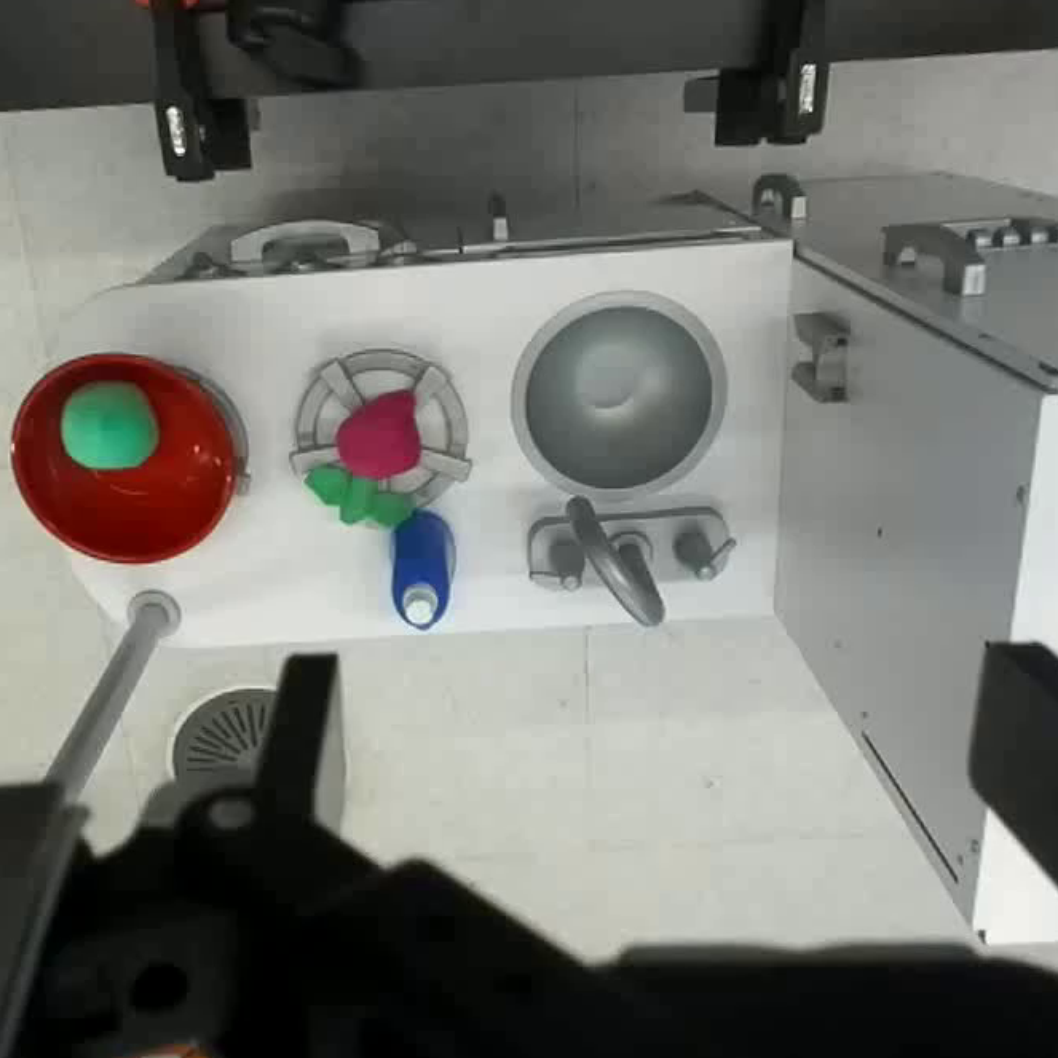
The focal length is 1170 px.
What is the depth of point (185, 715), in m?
1.498
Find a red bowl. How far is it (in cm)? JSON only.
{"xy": [131, 517], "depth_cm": 87.9}
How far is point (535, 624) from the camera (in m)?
0.954
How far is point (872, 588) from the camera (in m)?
0.718
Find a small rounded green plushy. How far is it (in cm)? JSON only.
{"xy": [110, 422], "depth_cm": 81.1}
